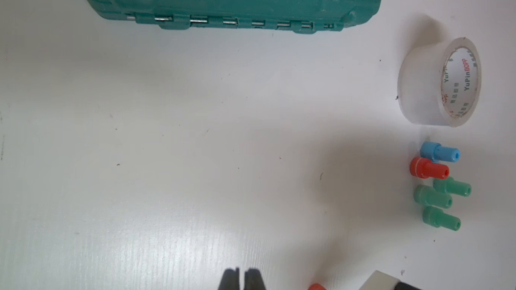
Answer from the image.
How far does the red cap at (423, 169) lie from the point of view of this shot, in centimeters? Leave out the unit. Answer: 33.5
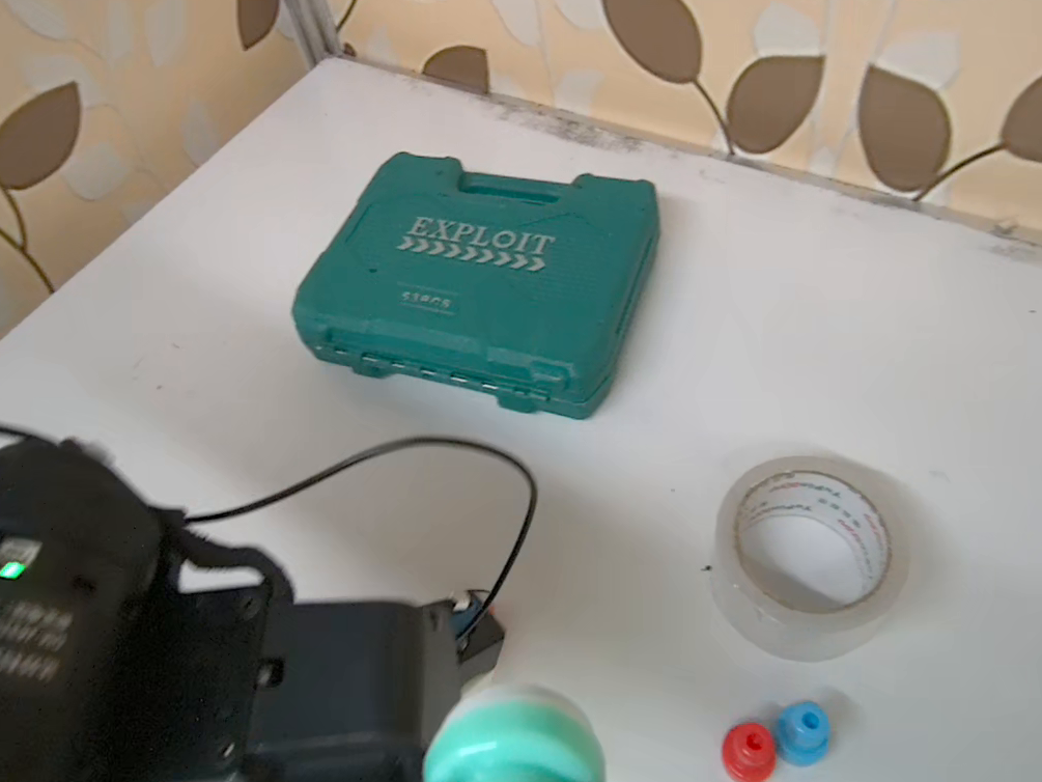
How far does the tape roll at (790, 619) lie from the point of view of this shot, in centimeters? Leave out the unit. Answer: 35.7
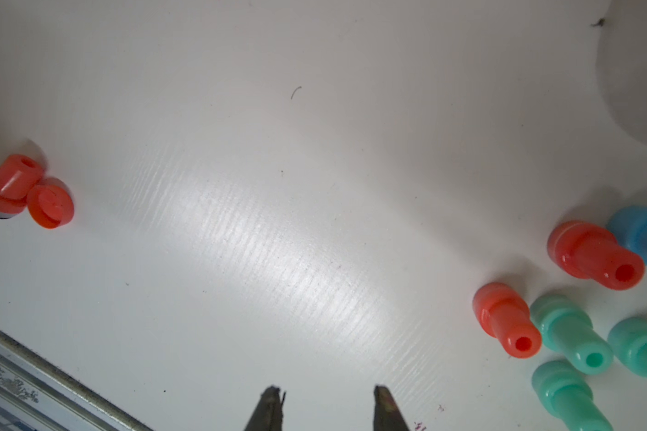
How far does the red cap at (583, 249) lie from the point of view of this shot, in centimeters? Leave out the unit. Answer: 15.0
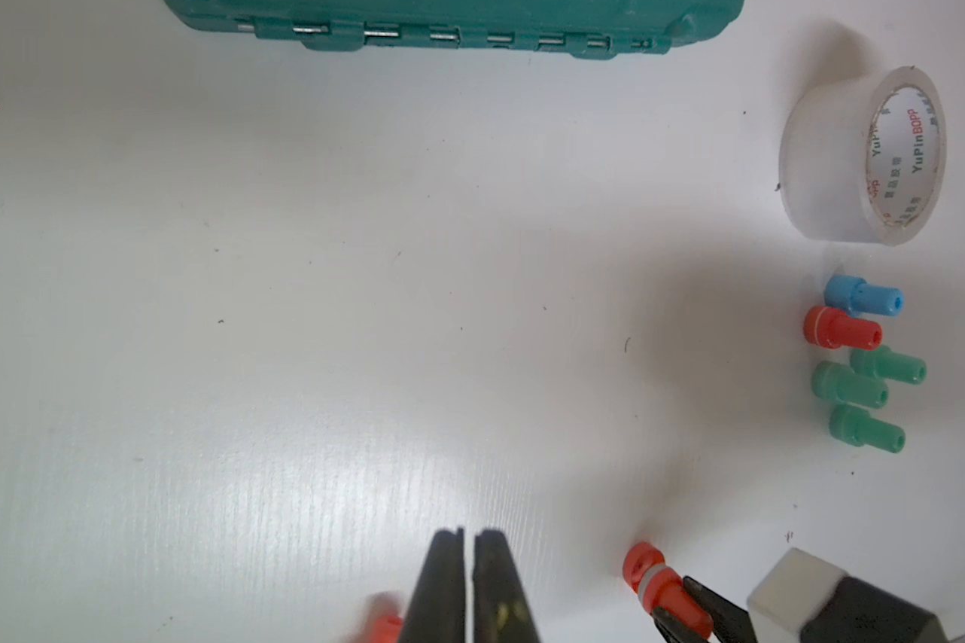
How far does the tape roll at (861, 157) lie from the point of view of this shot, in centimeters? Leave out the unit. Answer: 28.4
